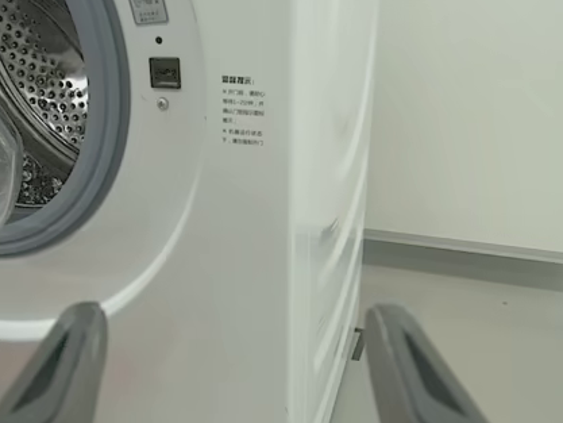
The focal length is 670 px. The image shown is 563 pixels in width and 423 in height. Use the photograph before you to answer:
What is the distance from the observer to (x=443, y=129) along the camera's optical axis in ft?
3.262

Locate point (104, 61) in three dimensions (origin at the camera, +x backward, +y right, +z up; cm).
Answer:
(-45.9, -12.2, 10.1)

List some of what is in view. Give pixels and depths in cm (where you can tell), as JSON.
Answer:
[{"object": "machine", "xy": [263, 252], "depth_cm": 46.6}, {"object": "steel drum", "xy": [20, 49]}]

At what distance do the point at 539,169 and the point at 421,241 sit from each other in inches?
7.64

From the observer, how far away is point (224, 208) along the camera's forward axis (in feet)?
1.515

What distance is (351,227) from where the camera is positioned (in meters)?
0.752

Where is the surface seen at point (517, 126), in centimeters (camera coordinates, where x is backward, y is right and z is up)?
(-96.6, 31.6, 11.1)

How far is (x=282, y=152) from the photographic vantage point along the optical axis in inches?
17.29

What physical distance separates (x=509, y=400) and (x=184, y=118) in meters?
0.578

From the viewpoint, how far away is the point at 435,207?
103.5cm

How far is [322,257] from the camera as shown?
0.566 meters

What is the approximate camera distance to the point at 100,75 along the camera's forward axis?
464mm

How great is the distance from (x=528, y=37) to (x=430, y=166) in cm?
20.7

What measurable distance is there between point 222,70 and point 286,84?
0.042m

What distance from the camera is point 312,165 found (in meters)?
0.475
